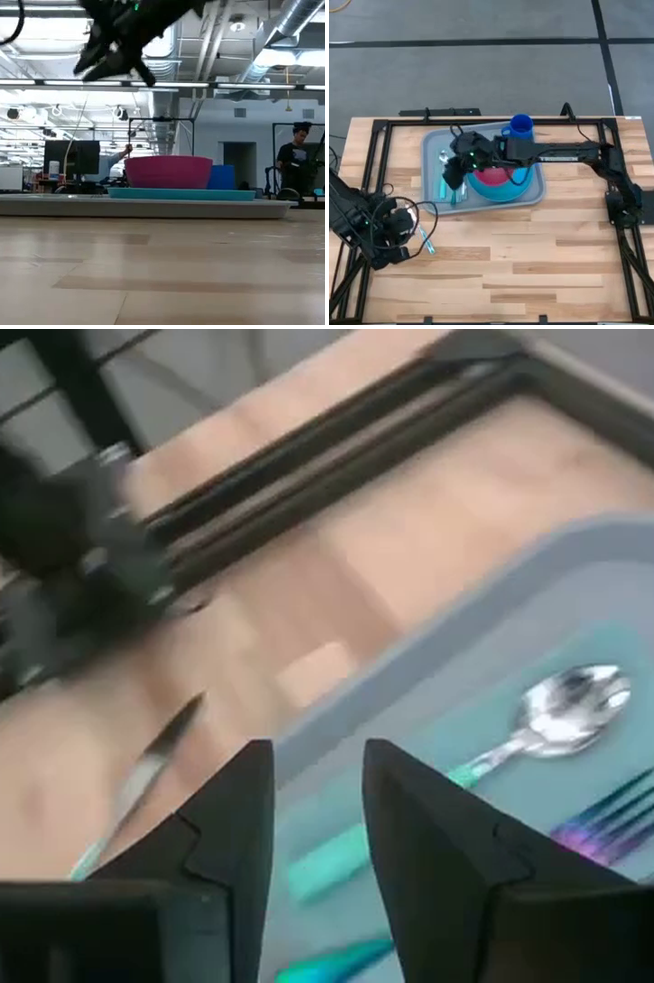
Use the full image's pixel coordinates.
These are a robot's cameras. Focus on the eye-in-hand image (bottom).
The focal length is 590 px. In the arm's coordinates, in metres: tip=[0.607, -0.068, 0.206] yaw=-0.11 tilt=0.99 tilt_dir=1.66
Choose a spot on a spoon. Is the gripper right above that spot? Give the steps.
Spoon: at (549, 721)
Where the gripper would land: (416, 947)
Error right in the picture ≈ 0.083 m
Error up in the picture ≈ 0.102 m
Picture right, in the arm's axes = (cos(yaw), sin(yaw)) = (cos(-0.11), sin(-0.11)) = (0.994, -0.110)
Picture up, in the arm's axes = (-sin(yaw), cos(yaw)) = (0.110, 0.994)
Move = error right × picture right + error up × picture up = 0.083 × (0.994, -0.110) + 0.102 × (0.110, 0.994) = (0.094, 0.092) m
New position = tip + move = (0.607, -0.068) + (0.094, 0.092) = (0.701, 0.024) m
Length of the move = √(0.094² + 0.092²) = 0.132 m
Lined up (within 0.02 m)? 0.132 ≥ 0.02, so no
